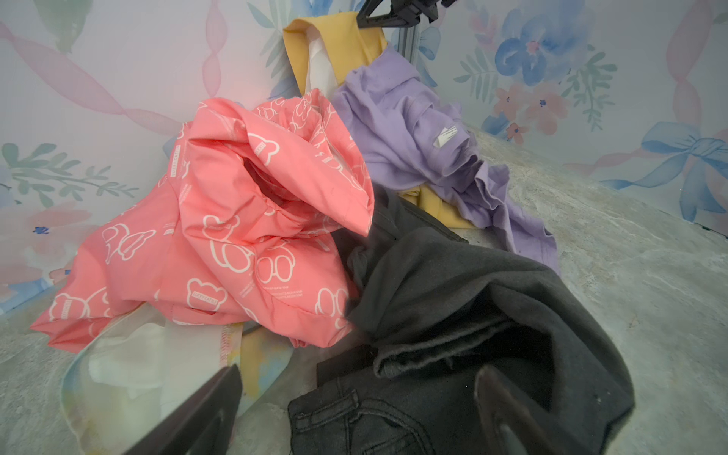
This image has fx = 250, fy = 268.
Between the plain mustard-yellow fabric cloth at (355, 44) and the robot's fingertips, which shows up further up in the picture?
The plain mustard-yellow fabric cloth at (355, 44).

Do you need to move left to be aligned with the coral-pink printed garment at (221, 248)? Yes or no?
Yes.

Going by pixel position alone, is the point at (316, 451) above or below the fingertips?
Below.

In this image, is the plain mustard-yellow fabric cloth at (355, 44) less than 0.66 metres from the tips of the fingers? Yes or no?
Yes.

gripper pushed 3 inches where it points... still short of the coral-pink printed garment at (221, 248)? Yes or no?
Yes.

